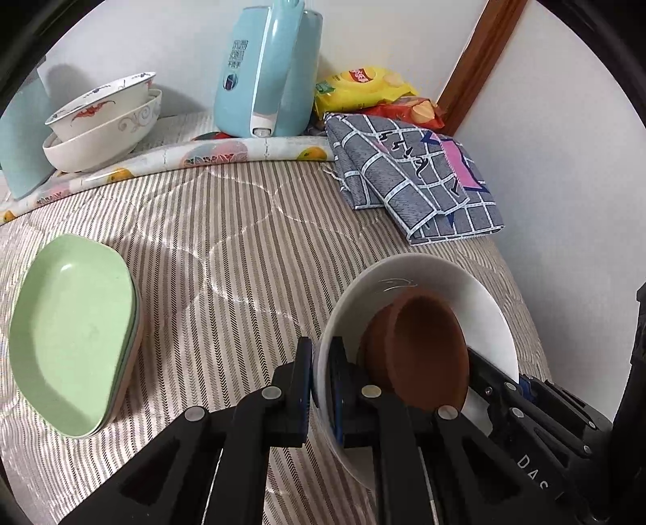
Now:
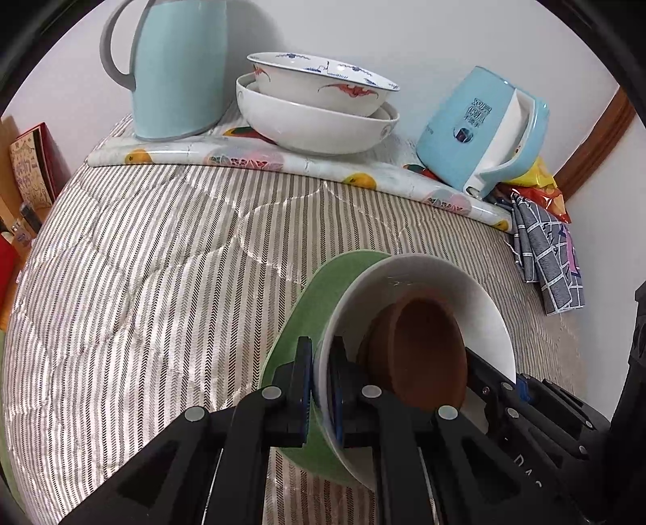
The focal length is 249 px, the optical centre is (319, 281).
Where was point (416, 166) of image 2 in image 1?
[208, 134]
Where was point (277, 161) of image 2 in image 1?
[66, 188]
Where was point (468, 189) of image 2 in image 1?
[254, 131]
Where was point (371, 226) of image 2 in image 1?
[117, 211]
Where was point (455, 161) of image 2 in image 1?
[235, 110]
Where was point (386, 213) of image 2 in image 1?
[138, 193]
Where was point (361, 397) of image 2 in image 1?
on the gripper
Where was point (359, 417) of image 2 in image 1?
on the gripper
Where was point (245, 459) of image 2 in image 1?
on the gripper
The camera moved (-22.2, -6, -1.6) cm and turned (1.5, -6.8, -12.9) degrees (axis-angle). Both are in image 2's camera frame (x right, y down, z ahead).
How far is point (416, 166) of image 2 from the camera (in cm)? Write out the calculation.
In image 1: (208, 134)
Lens distortion: too large to triangulate
Depth ≈ 32.7 cm
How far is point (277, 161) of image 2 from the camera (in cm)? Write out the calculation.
In image 1: (66, 188)
Lens distortion: too large to triangulate
Depth ≈ 22.3 cm
